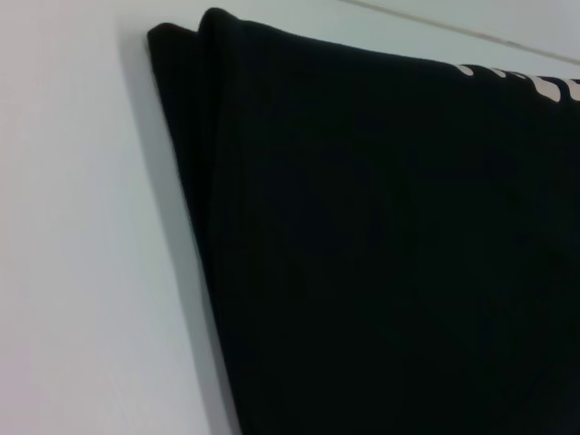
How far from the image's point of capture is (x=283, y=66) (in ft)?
0.904

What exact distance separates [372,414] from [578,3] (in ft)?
1.611

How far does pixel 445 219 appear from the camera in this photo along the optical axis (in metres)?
0.296

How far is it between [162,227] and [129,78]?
0.236 ft

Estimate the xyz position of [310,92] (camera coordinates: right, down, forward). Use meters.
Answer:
(0.009, -0.057, 0.281)

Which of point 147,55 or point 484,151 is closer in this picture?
point 147,55

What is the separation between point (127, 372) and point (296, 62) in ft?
0.516

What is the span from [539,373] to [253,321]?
0.460ft

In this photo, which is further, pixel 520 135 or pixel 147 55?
pixel 520 135

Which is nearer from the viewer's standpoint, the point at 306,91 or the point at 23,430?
the point at 23,430

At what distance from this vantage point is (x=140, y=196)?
232 mm

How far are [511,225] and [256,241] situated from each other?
156 mm

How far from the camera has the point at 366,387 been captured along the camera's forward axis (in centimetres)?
22.5

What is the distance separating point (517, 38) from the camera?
0.464 m

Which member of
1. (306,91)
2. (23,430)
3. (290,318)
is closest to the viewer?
(23,430)

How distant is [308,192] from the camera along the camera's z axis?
25.3 cm

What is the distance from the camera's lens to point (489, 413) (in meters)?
0.249

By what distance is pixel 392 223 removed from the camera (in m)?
0.274

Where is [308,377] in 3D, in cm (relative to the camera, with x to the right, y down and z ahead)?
(0.7, 5.6, 21.6)

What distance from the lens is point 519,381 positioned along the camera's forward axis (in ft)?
0.876

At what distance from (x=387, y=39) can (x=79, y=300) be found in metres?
0.256

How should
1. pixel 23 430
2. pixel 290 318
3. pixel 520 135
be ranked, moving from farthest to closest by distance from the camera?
pixel 520 135 > pixel 290 318 > pixel 23 430

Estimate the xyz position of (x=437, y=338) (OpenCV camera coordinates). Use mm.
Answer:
(60, 50, 254)
